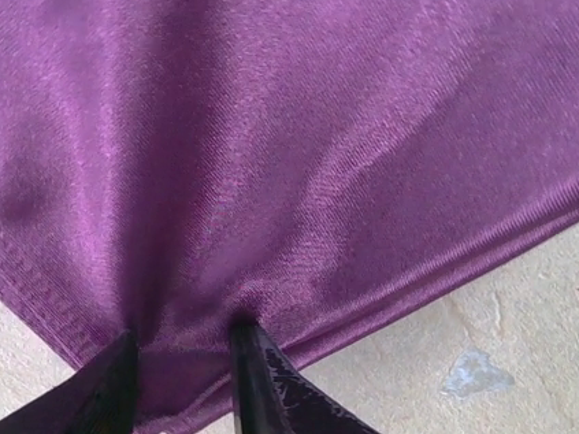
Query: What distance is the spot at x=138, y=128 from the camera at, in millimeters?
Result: 120 millimeters
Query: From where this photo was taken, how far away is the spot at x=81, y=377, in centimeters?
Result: 10.6 centimeters
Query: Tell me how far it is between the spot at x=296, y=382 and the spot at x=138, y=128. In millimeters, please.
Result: 60 millimeters
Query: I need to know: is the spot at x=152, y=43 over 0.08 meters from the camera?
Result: Yes
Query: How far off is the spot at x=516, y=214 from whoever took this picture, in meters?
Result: 0.134 meters
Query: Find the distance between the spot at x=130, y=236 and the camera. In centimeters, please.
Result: 13.1 centimeters
